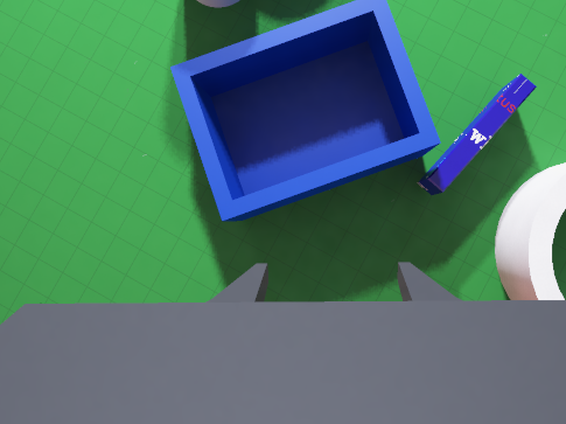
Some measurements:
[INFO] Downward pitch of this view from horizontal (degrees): 84
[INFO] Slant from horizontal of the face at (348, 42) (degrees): 89
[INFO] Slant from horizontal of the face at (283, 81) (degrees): 0
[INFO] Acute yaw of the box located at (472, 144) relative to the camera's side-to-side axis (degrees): 48
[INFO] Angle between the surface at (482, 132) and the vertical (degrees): 90
